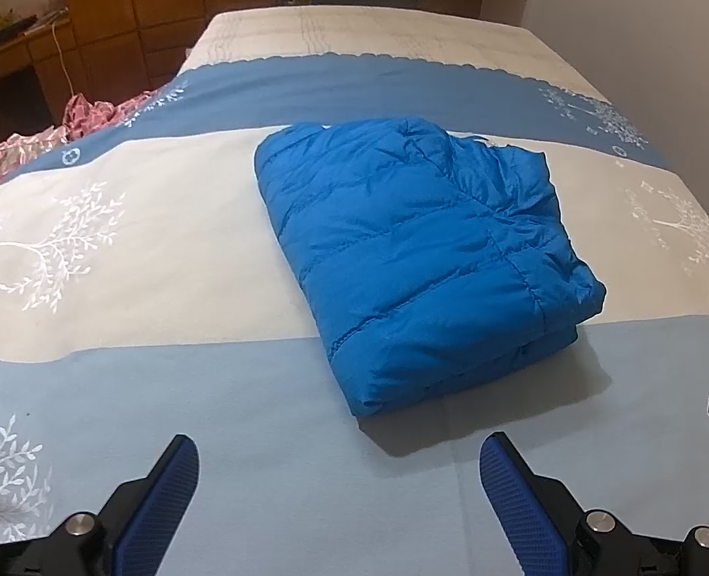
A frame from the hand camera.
pixel x=375, y=241 camera depth - 33.2 centimeters
deeper object, pixel x=649, y=256 vs pixel x=492, y=237 - pixel x=649, y=256
pixel x=198, y=288 depth (from camera) - 38.0 centimeters
